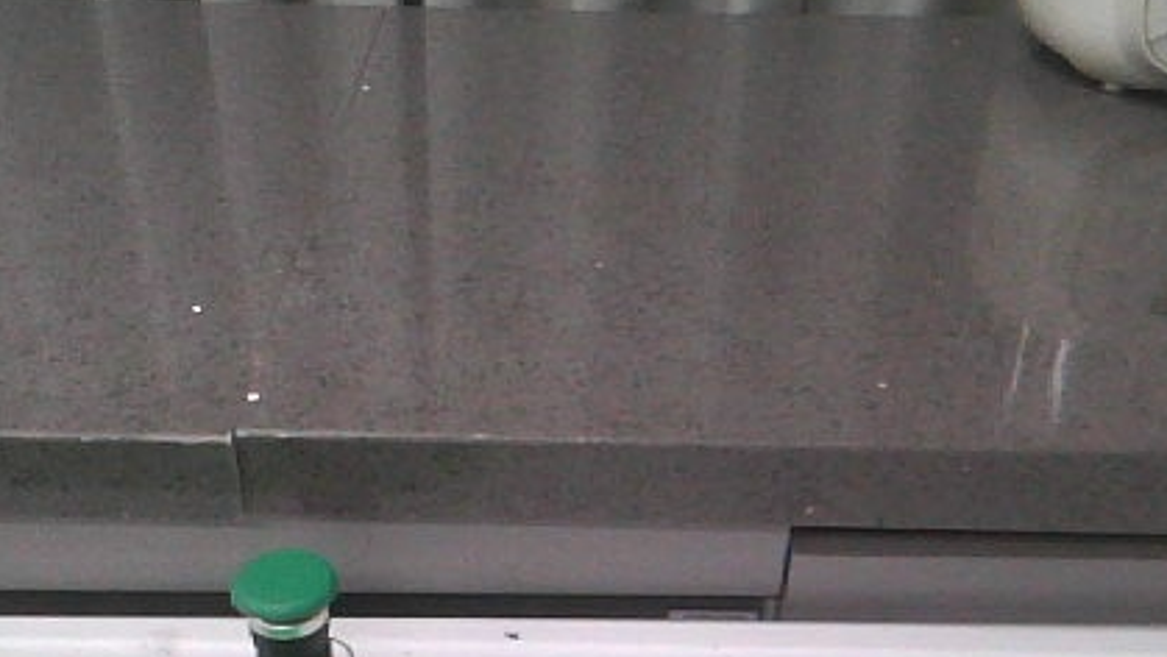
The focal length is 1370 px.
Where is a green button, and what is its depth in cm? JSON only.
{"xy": [282, 588], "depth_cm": 49.1}
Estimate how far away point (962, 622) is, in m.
0.602
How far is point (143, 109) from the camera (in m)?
0.853
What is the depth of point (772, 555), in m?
0.581
